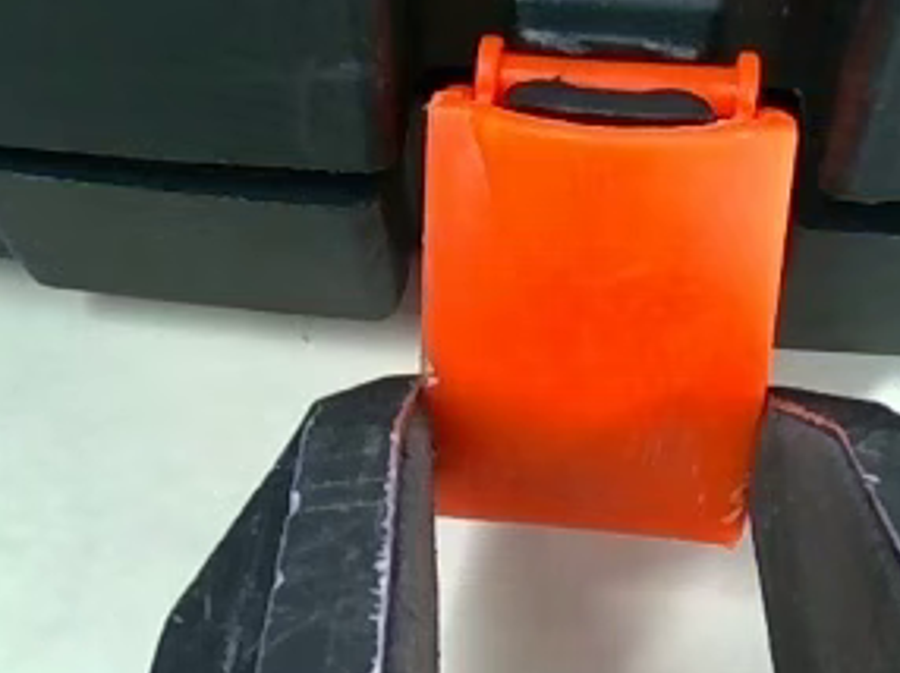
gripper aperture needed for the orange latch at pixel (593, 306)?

about 2.6 centimetres

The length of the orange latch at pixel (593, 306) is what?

about 3.7 centimetres

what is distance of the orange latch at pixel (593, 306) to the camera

about 9.1 centimetres

